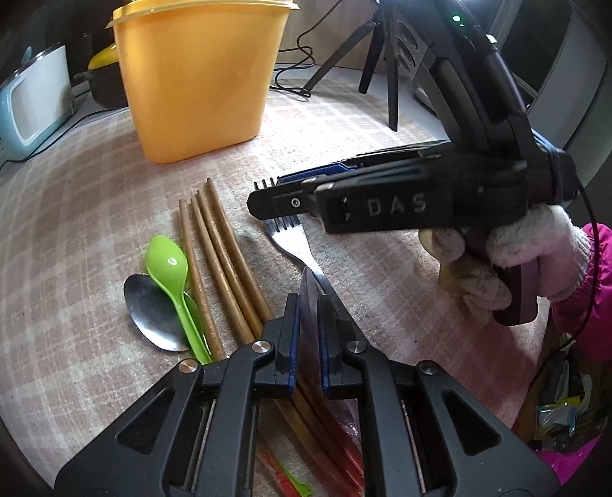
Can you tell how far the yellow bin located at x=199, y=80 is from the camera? 12.4 cm.
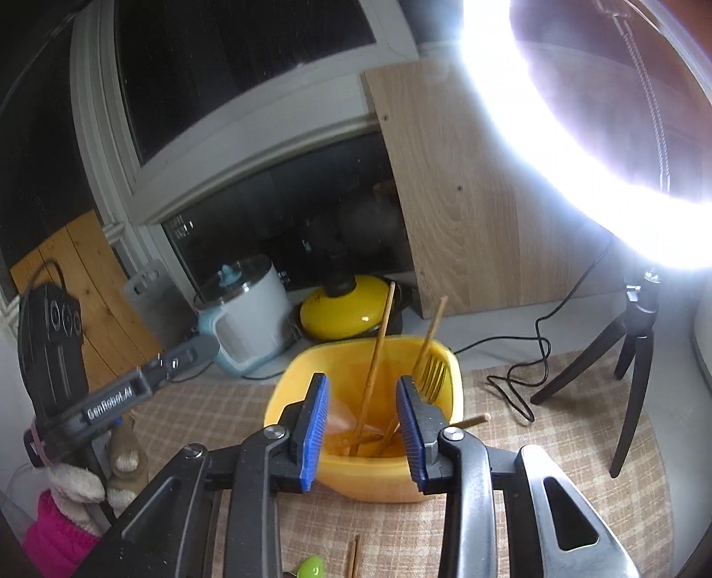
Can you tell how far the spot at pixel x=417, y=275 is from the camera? 42.6 cm.
